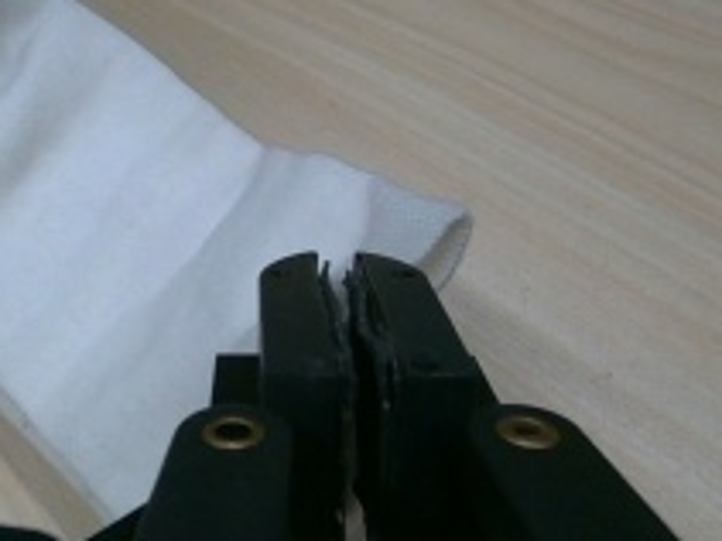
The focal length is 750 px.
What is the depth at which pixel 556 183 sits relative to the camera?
206 millimetres

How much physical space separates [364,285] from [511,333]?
0.090 m

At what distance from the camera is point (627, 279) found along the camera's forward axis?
191mm

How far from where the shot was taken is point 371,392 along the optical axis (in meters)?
0.083

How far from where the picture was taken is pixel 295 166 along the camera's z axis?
16.0cm

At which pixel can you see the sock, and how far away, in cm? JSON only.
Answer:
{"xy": [59, 231], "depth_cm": 16.4}

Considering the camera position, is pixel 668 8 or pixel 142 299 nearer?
pixel 142 299

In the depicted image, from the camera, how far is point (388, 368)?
3.18 inches

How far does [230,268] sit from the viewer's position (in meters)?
0.146

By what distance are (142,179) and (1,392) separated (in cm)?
5.6

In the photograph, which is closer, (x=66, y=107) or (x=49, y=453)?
(x=49, y=453)

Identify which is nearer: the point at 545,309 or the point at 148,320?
the point at 148,320

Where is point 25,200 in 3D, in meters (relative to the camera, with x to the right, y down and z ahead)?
(-0.079, -0.017, 0.167)

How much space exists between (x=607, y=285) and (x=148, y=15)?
0.176m

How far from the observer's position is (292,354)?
0.267ft

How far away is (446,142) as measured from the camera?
0.709 feet

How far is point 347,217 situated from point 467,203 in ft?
0.248

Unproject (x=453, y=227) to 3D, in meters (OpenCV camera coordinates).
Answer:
(0.015, -0.007, 0.124)
